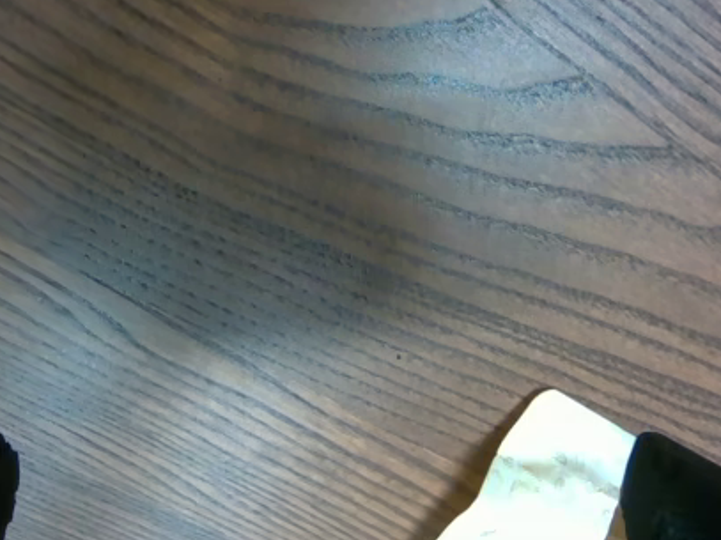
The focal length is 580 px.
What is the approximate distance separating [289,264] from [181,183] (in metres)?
0.039

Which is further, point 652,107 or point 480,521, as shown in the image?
point 480,521

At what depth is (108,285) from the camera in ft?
0.553

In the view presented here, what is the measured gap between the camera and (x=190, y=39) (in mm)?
144

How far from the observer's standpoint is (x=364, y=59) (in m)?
0.150

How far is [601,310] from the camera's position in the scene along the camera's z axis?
186 millimetres

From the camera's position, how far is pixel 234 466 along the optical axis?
199 mm

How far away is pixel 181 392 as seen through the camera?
0.186m

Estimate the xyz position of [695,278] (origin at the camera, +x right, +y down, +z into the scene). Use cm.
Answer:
(10.2, 0.3, 18.4)

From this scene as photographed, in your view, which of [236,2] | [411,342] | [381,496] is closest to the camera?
[236,2]

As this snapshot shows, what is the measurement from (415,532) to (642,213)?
137 mm

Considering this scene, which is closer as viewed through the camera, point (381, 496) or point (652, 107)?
point (652, 107)

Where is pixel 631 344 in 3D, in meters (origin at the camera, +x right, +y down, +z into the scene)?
(0.086, 0.024, 0.192)

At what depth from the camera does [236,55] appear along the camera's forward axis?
0.481 feet

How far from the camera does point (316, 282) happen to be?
174 millimetres

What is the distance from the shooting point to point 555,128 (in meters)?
0.162

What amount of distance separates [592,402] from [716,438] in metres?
0.049

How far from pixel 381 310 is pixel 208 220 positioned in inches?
2.34

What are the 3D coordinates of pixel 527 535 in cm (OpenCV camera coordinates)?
(6.2, 10.0, 22.2)

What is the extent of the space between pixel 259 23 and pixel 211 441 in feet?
0.440

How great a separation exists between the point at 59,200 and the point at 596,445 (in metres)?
0.191

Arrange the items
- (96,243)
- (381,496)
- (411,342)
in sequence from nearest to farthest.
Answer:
(96,243) < (411,342) < (381,496)

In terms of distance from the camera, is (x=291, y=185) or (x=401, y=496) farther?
(x=401, y=496)
